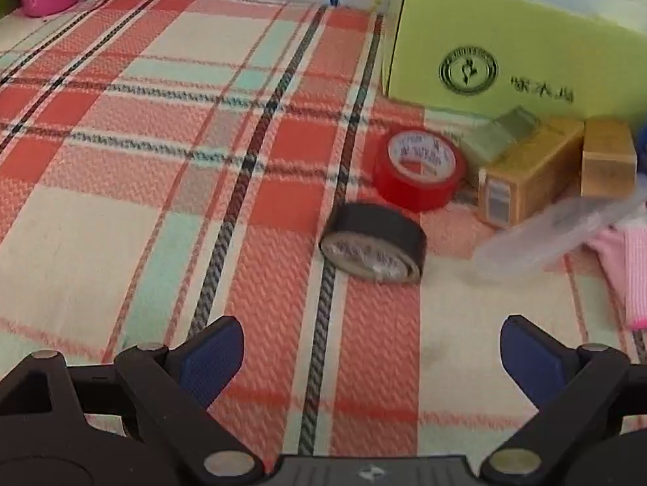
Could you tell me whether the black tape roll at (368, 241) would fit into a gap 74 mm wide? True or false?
True.
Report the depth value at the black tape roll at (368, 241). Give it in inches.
7.7 in.
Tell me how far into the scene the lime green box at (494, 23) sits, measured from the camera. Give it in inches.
10.0 in.
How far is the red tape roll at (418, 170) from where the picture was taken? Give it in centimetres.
23.9 cm.
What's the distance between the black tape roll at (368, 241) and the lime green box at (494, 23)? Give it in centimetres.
14.9 cm.
